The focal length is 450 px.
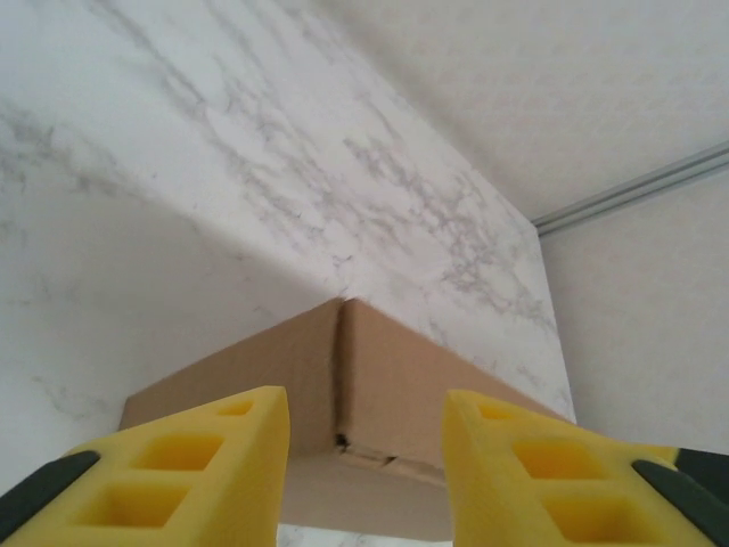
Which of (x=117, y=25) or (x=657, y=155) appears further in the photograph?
(x=657, y=155)

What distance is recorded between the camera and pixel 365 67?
57.2cm

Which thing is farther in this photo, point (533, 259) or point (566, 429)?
point (533, 259)

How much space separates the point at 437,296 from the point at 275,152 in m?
0.248

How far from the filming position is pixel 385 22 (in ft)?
1.856

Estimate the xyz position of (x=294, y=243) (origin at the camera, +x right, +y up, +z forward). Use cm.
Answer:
(-5.7, 2.3, 37.2)

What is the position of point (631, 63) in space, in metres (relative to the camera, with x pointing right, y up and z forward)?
(0.373, 0.289, 0.613)

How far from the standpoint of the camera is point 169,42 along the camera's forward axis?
339 millimetres

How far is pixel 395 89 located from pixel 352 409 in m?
0.573

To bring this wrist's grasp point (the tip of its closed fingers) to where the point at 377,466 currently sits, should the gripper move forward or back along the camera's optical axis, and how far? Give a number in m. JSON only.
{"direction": "forward", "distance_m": 0.044}

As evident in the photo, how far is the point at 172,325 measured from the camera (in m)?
0.270

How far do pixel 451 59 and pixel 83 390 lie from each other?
0.588 metres

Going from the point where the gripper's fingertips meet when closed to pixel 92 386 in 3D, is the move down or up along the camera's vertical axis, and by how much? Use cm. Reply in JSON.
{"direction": "down", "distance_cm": 2.9}

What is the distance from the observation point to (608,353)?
77.9cm

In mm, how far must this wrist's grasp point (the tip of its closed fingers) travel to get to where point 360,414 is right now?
41

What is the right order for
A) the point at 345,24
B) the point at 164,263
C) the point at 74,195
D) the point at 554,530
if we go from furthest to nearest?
the point at 345,24, the point at 164,263, the point at 74,195, the point at 554,530

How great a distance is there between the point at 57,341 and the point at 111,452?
19.6 centimetres

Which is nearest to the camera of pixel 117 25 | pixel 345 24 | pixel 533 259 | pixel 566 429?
pixel 566 429

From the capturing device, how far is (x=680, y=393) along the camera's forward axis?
0.687m

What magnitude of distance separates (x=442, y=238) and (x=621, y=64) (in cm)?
35.7

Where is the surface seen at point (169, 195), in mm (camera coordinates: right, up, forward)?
(-129, 51, 297)

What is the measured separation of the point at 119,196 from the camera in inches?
10.63

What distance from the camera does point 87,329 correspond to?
0.766 ft

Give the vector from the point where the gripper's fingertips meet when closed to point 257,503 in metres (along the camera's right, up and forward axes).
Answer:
(-0.018, -0.008, -0.023)

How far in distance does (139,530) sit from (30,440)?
20.2 centimetres

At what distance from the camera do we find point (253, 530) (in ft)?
0.232

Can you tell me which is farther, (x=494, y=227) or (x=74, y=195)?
(x=494, y=227)
